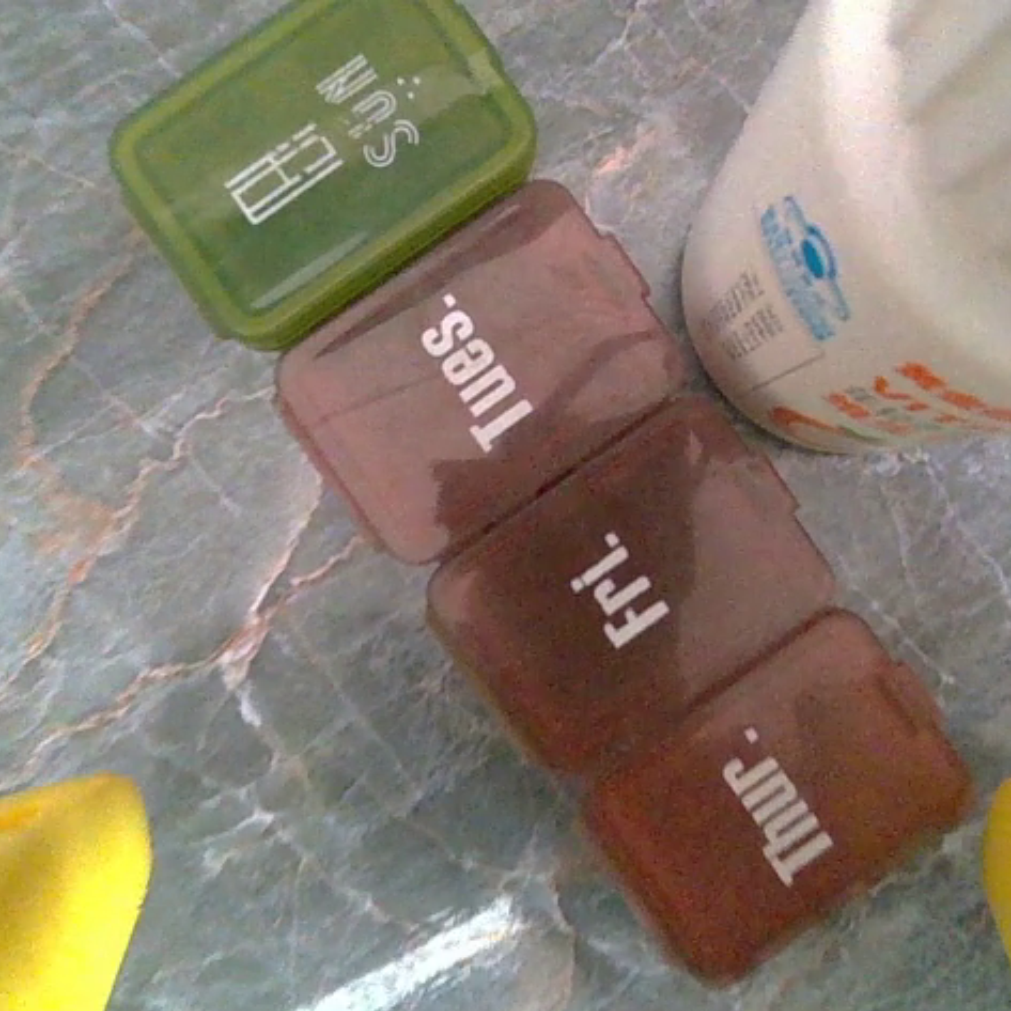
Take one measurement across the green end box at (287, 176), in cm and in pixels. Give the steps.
Real size ~ 4.1 cm
Edge pixels: (168, 260), (483, 39)
Size in the image = sqrt((483 - 168)**2 + (260 - 39)**2) = 385 px
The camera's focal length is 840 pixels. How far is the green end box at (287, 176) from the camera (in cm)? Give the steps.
Depth = focal length * real size / size in the image = 840 * 4.1 / 385 = 8.9 cm
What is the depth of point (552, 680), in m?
0.089
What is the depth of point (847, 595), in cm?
11.2
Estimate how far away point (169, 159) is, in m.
0.088
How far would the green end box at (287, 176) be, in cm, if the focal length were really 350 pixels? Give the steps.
Depth = focal length * real size / size in the image = 350 * 4.1 / 385 = 3.7 cm
